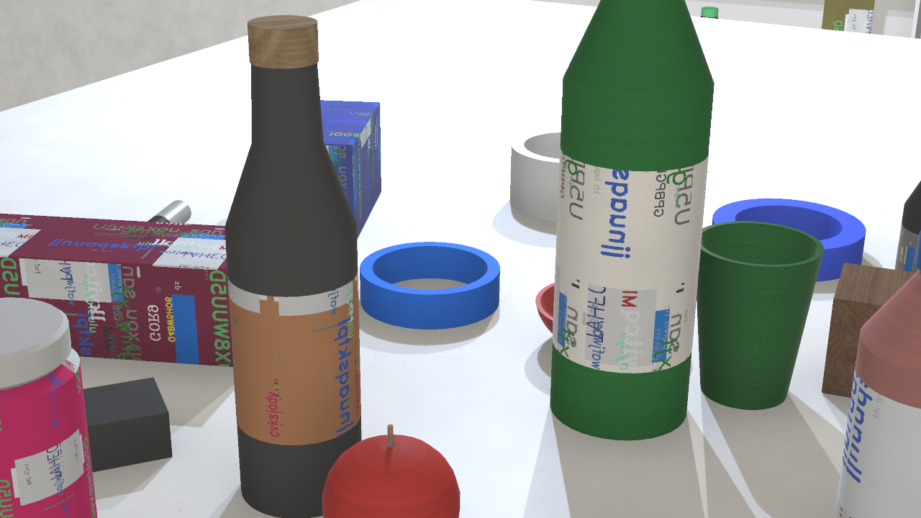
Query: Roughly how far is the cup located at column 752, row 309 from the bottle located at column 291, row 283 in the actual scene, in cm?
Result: 26.0 cm
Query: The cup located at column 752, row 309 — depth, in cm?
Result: 68.5 cm
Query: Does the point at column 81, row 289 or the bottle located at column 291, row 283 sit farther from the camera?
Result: the point at column 81, row 289
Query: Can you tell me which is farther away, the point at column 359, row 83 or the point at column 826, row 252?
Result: the point at column 359, row 83
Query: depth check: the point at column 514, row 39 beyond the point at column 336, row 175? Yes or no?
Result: yes
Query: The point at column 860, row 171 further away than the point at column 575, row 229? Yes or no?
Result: yes
